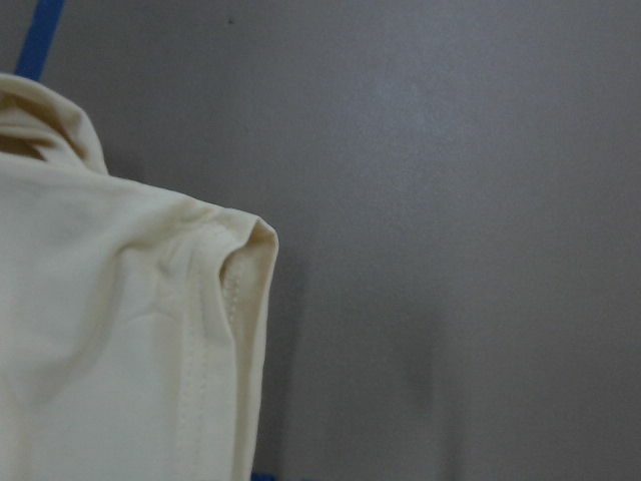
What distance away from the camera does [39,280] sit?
0.160 metres

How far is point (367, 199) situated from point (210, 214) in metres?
0.067

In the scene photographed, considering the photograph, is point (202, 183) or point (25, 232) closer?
point (25, 232)

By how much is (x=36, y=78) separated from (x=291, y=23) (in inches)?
4.36

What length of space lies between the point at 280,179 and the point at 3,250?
10.4cm

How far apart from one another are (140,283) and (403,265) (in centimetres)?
10.5

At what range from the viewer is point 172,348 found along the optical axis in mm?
165

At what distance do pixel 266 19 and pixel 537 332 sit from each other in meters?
0.184

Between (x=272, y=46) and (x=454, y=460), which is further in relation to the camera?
(x=272, y=46)

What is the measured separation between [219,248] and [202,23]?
105 millimetres

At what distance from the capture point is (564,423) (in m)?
0.197

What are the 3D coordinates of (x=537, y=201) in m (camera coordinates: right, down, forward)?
(0.099, -0.017, 0.213)

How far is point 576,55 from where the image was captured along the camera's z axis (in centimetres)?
23.3

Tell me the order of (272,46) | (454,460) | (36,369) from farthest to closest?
(272,46), (454,460), (36,369)

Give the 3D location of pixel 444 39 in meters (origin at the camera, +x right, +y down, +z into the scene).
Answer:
(0.059, -0.096, 0.222)

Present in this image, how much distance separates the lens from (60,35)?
19.4cm

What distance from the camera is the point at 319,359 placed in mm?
185

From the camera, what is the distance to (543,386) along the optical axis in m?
0.198

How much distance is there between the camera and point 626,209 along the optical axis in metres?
0.220

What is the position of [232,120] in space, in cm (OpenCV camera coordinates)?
(-3.8, -5.1, 19.9)

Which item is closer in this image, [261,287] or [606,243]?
[261,287]

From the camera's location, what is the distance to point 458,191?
0.682 feet

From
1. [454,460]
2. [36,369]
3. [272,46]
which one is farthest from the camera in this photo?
[272,46]
